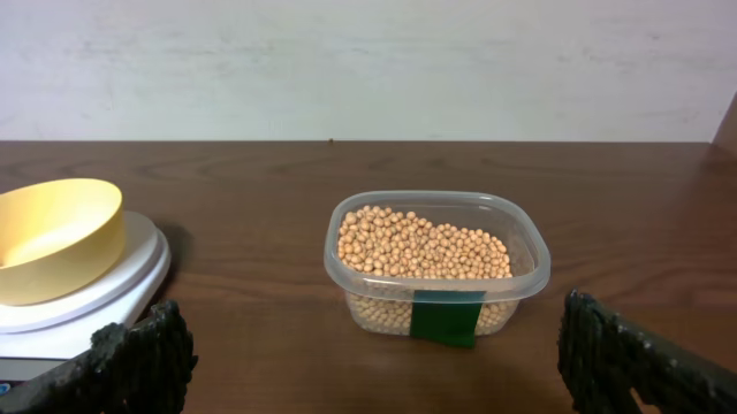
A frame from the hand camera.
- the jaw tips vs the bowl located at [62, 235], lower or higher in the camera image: lower
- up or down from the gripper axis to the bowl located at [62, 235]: down
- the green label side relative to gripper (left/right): right
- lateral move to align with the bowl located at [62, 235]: left: 26.8 centimeters
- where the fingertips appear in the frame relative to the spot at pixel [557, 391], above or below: above
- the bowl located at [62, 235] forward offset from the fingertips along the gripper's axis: 21.2 centimeters
